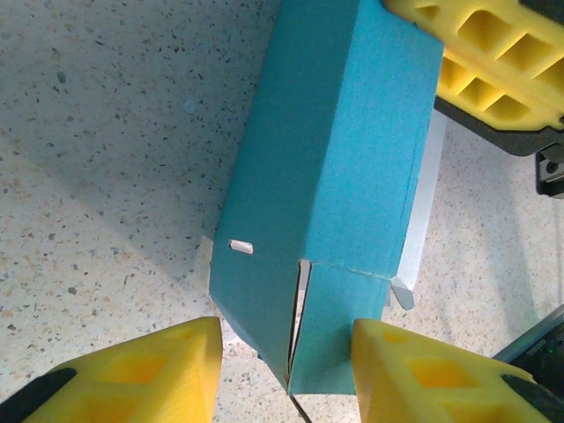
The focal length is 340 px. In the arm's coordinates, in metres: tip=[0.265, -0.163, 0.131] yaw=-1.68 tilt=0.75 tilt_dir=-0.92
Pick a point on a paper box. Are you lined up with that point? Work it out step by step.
Paper box: at (323, 180)
Spot straight below the gripper: (286, 337)
Offset right in the picture ≈ 0.005 m
Offset up in the picture ≈ 0.042 m
Picture right, in the arm's axes = (cos(yaw), sin(yaw)) = (cos(-1.68), sin(-1.68)) = (-0.109, -0.994)
Picture up, in the arm's axes = (-sin(yaw), cos(yaw)) = (0.994, -0.109)
Move = offset right × picture right + offset up × picture up = 0.005 × (-0.109, -0.994) + 0.042 × (0.994, -0.109) = (0.041, -0.010) m
New position = tip + move = (0.265, -0.163) + (0.041, -0.010) = (0.306, -0.173) m
Distance to move = √(0.041² + (-0.010)²) = 0.042 m
Lined up (within 0.02 m)? 0.042 ≥ 0.02, so no
